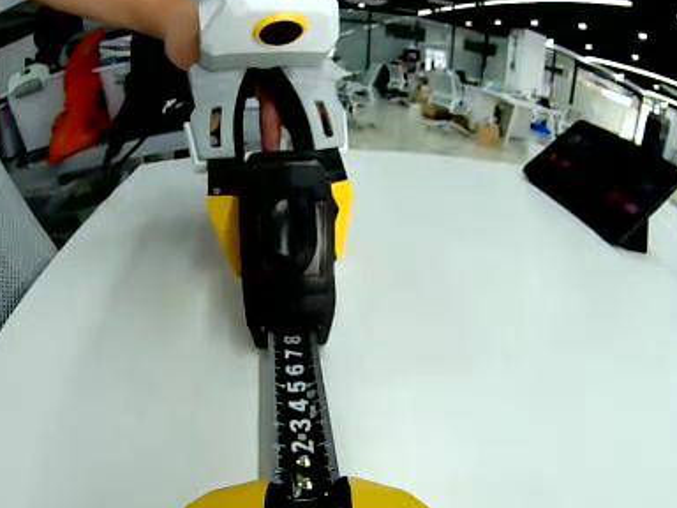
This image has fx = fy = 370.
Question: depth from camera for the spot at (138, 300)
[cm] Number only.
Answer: 21.3

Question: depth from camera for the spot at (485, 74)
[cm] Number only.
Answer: 503.9

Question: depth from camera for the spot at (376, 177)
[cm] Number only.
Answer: 44.0

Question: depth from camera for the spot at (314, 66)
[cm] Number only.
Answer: 20.7

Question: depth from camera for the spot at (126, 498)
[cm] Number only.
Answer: 10.4

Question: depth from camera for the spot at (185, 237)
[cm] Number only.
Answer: 28.9

